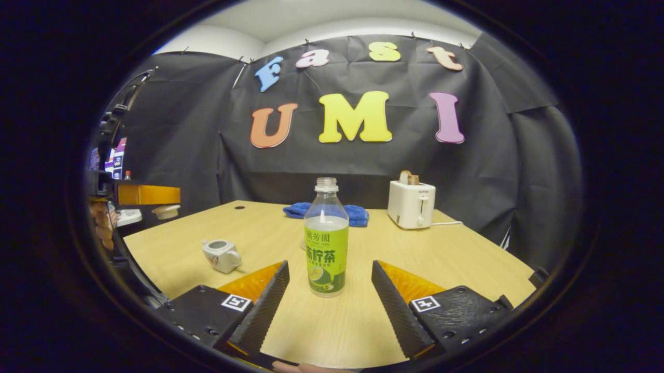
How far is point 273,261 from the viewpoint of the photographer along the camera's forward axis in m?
0.312

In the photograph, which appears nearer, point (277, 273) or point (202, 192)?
point (277, 273)

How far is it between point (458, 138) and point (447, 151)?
98 millimetres

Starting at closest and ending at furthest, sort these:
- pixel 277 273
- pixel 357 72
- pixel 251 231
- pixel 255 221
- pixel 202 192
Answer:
pixel 277 273 → pixel 251 231 → pixel 255 221 → pixel 357 72 → pixel 202 192

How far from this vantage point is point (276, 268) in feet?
0.408

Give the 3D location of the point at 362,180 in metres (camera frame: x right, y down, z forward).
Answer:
(0.128, -0.051, 0.737)

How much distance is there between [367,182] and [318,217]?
0.565 metres

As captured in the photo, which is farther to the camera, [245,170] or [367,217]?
[245,170]

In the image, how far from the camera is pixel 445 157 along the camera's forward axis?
1.983 feet

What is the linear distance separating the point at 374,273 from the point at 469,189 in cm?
75.0

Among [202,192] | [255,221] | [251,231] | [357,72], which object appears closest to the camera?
[251,231]

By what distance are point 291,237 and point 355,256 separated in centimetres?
19.5

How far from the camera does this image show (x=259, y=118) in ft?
2.925

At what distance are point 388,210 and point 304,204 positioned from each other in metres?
0.347

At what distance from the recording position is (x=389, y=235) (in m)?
0.465

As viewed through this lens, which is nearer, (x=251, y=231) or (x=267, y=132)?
(x=251, y=231)

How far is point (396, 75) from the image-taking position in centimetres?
62.3

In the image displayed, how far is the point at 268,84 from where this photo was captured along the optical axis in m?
0.864

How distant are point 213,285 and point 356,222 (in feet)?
1.544

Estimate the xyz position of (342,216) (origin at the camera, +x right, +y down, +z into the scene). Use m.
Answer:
(0.011, 0.037, 0.206)

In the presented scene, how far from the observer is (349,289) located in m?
0.233

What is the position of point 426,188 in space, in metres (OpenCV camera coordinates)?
(0.290, -0.006, 0.465)

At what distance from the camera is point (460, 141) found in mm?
554
